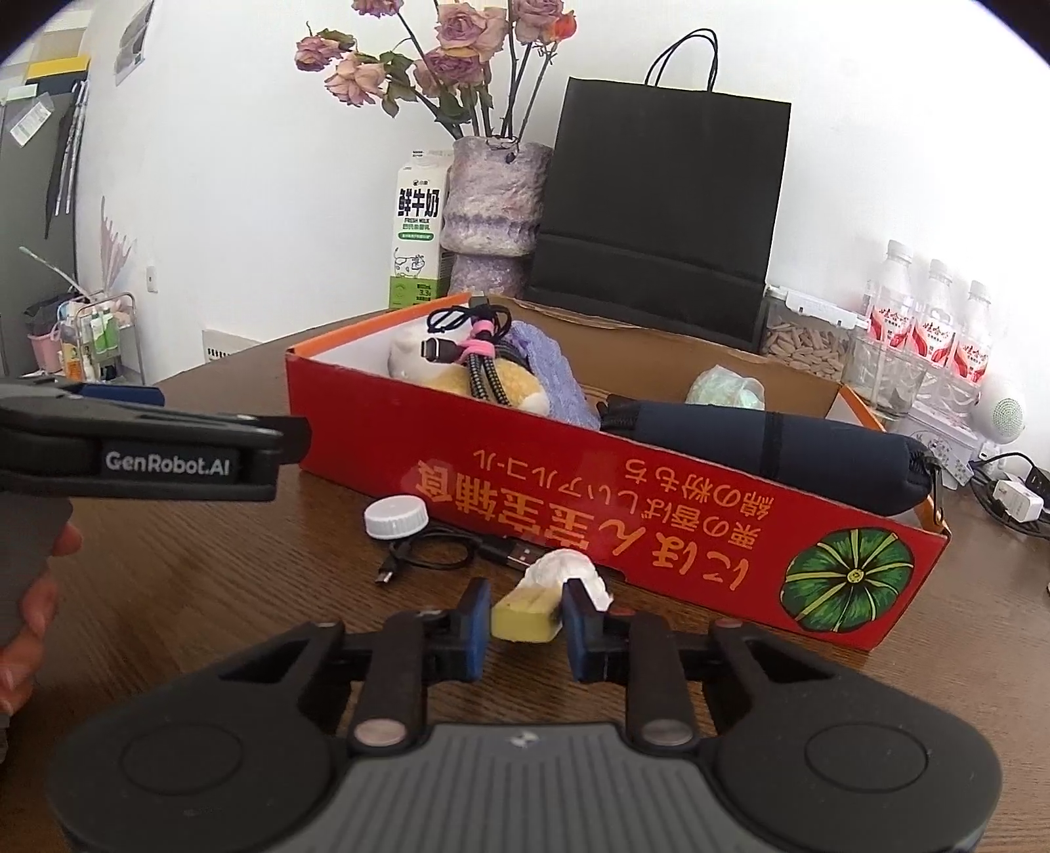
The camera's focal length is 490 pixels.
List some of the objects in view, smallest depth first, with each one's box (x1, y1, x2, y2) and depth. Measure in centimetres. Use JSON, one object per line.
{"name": "red cardboard box", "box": [286, 296, 948, 650], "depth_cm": 18.4}
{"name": "white bottle cap", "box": [364, 495, 429, 541], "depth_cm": 21.5}
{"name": "plush toy", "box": [419, 358, 550, 417], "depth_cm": 26.2}
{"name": "plush toy", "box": [388, 320, 471, 385], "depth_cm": 28.8}
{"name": "clear plastic bottle", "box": [846, 240, 926, 417], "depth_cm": 37.4}
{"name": "clear plastic food container", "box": [760, 287, 869, 382], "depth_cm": 42.7}
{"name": "black paper bag", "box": [526, 79, 790, 351], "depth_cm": 44.0}
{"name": "stone flower vase", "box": [442, 136, 553, 258], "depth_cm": 50.4}
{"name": "milk carton", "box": [389, 151, 453, 308], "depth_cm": 61.1}

